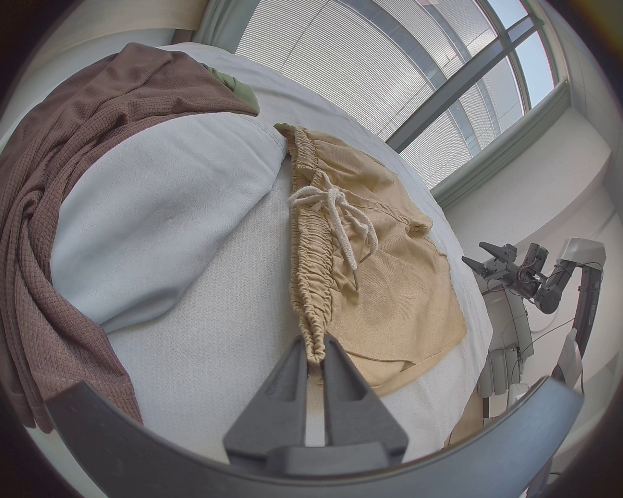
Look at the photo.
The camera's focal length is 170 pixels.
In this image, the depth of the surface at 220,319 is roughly 9 centimetres.
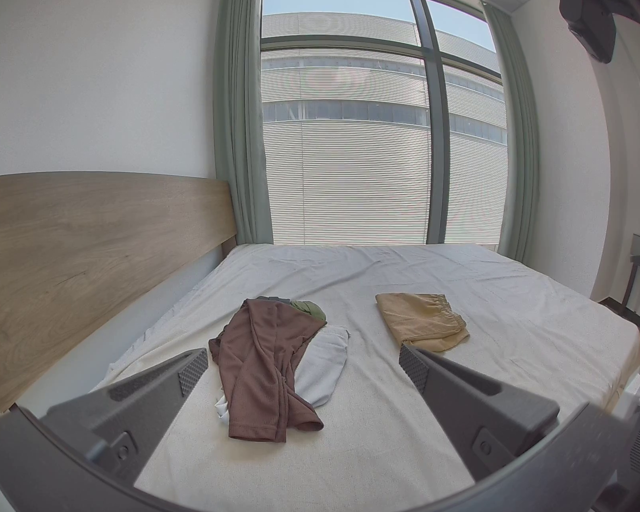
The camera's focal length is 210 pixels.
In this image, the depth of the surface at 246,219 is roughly 138 centimetres.
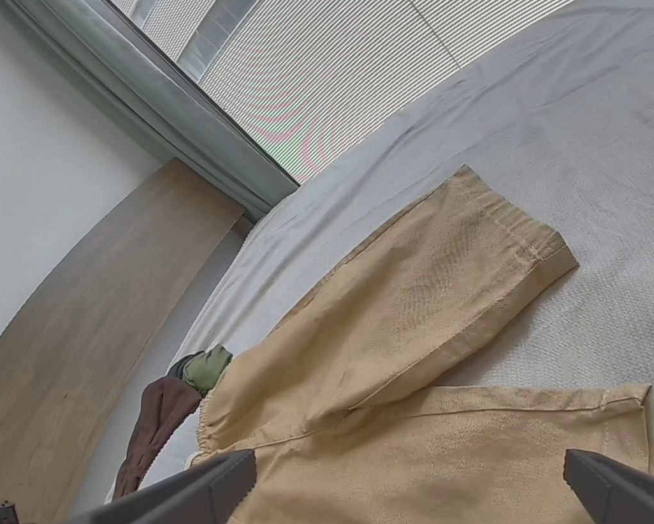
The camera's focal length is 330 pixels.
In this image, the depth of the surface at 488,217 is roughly 27 centimetres.
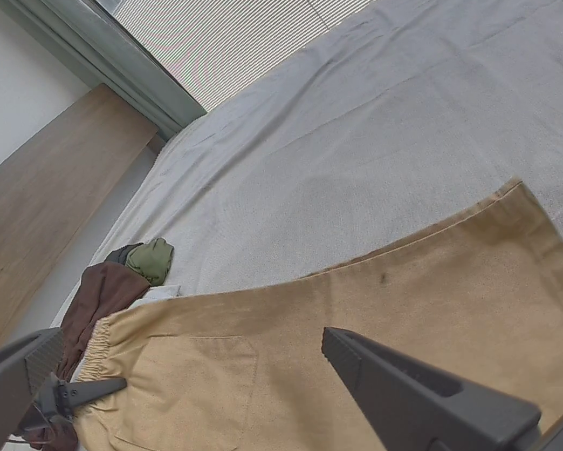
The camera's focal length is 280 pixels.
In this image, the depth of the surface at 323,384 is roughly 22 centimetres.
